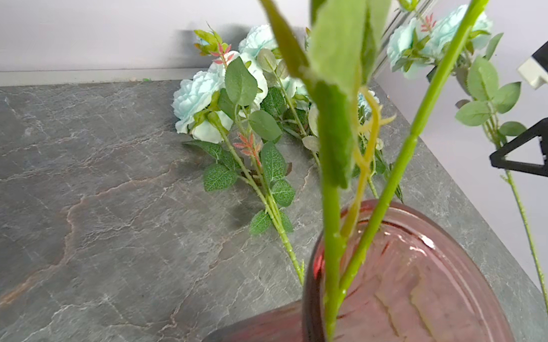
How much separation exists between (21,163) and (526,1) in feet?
2.351

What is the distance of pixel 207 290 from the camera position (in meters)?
0.310

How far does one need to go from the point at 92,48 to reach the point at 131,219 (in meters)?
0.216

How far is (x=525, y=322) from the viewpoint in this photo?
1.616 feet

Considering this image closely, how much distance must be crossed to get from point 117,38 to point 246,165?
210mm

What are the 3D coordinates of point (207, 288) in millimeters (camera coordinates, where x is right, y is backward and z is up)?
(-58, -311, -99)

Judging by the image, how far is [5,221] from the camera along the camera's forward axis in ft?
0.905

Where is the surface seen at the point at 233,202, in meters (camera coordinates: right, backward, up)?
(-0.042, -0.378, -0.033)

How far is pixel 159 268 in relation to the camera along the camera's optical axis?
0.996ft

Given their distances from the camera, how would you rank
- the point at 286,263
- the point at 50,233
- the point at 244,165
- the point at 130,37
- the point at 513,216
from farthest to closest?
the point at 513,216
the point at 130,37
the point at 244,165
the point at 286,263
the point at 50,233

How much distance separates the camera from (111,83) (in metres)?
0.394

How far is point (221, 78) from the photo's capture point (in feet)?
1.264

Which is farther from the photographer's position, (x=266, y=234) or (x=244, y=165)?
(x=244, y=165)

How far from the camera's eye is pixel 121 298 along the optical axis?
27.8 cm

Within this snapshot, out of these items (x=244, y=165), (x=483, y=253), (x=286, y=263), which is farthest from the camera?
(x=483, y=253)

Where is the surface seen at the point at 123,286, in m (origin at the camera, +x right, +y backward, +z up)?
(-0.118, -0.283, -0.087)

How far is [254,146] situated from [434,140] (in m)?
0.464

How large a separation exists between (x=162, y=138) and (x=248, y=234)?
0.445 ft

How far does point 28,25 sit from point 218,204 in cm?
24.8

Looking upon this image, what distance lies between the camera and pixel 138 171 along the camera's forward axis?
1.140 ft

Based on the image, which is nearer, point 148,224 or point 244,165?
point 148,224

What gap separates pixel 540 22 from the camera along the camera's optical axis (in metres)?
0.515

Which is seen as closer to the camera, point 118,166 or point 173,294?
point 173,294
